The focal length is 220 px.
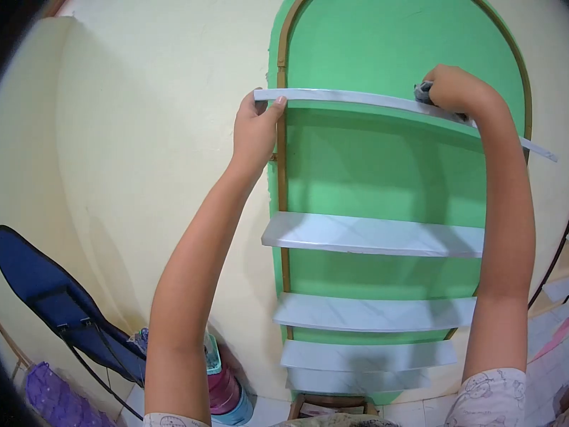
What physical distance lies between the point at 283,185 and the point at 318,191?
7.2 cm

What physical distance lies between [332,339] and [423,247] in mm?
463

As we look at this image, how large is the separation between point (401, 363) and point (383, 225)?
55.3 centimetres

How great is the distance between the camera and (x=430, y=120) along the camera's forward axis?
33.3 centimetres

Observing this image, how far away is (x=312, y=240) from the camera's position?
359mm

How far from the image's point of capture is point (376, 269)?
1.620 ft

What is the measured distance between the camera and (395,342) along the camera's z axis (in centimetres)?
54.8

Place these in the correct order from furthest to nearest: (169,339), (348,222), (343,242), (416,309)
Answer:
(416,309) → (348,222) → (343,242) → (169,339)

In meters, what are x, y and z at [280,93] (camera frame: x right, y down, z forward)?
(-0.010, -0.168, 0.275)

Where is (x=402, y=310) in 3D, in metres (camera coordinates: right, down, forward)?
(0.292, 0.244, 0.451)

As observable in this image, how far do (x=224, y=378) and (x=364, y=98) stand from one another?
3.176 ft

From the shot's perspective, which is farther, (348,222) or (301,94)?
(348,222)

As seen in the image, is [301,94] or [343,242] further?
[343,242]

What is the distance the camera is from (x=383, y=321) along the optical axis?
0.434m

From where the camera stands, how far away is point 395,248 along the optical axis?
0.332 m

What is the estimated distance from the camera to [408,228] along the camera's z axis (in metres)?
0.378

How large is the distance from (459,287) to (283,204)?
54.8cm

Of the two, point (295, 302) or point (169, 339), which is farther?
point (295, 302)

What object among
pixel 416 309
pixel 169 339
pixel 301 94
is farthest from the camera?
pixel 416 309

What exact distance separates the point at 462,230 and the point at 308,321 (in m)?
0.399

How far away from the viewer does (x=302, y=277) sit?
0.542 meters

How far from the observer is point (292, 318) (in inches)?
18.22

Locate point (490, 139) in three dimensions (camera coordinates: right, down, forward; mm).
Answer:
(187, -73, 125)
